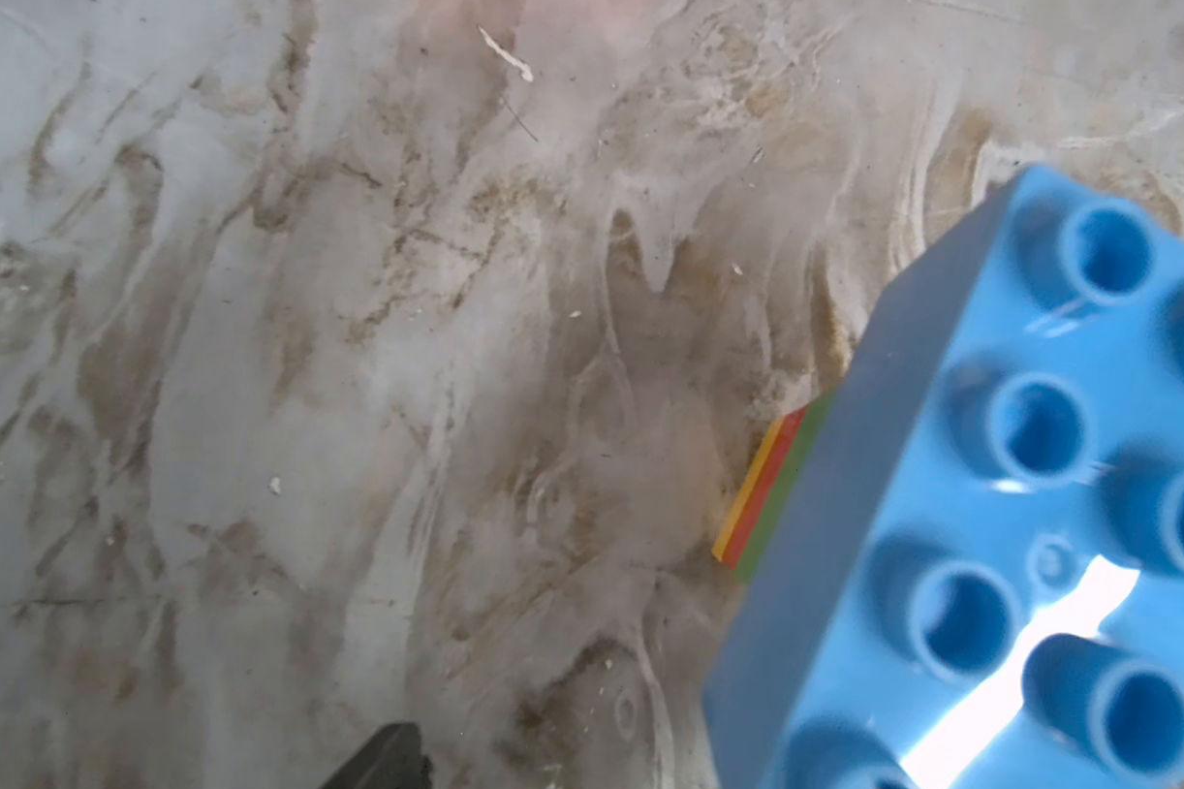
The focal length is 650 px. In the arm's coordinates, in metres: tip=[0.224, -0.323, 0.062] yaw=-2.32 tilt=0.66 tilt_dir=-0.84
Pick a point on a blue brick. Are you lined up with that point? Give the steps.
Blue brick: at (951, 693)
Going straight down, the gripper lands at: (670, 669)
Gap right in the image ~ 0.019 m
Gap up in the image ~ 0.018 m (measured in the arm's xy plane; from this camera angle, the point appears below the landing spot)
Image right, in the arm's axes = (cos(yaw), sin(yaw)) = (cos(-2.32), sin(-2.32)) = (-0.681, -0.732)
Image up, in the arm's axes = (-sin(yaw), cos(yaw)) = (0.732, -0.681)
Move = gap right * image right + gap up * image up = 0.019 * (-0.681, -0.732) + 0.018 * (0.732, -0.681) = (0.000, -0.026) m
Target = tip + move = (0.224, -0.323) + (0.000, -0.026) = (0.224, -0.349) m
Length of the move = sqrt(0.000**2 + (-0.026)**2) = 0.026 m
Lined up (within 0.02 m)? 0.026 >= 0.02, so no
